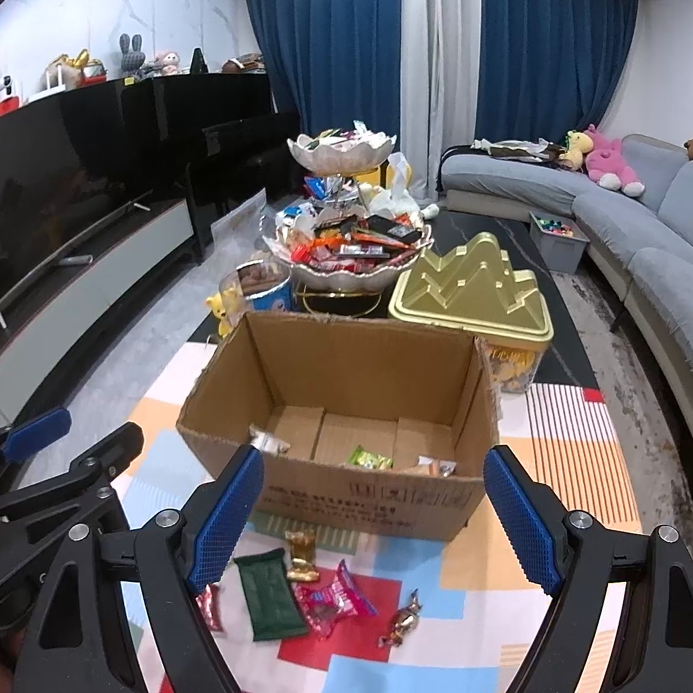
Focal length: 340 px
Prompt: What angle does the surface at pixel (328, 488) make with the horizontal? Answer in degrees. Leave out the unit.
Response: 88

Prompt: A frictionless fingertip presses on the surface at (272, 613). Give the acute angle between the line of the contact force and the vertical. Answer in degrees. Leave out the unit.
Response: 4

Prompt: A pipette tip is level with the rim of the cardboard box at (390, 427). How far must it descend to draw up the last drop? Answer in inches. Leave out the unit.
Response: 5.4

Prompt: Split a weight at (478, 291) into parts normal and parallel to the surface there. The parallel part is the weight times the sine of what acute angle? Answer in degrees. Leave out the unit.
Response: 69

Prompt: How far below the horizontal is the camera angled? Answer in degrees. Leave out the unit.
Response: 41

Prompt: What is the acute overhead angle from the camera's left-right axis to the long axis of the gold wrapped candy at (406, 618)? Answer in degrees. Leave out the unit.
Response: 49

